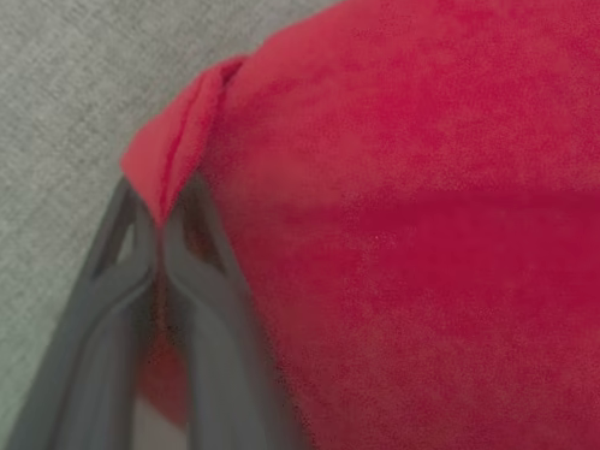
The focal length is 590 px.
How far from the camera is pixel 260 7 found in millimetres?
116

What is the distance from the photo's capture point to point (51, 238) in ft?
0.350

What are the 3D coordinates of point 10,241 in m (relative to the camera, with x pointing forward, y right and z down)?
(0.107, -0.055, 0.004)

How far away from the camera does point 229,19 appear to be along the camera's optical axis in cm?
11.6

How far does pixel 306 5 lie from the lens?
11.6 cm

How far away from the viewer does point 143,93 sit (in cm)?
11.3

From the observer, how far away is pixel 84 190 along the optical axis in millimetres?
109

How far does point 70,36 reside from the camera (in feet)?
0.387

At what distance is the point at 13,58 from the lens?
118mm

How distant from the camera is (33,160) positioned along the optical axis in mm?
111

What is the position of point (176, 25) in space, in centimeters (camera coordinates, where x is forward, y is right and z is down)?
(11.6, -2.5, -4.1)

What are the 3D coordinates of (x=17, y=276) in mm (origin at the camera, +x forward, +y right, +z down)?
(105, -53, 10)
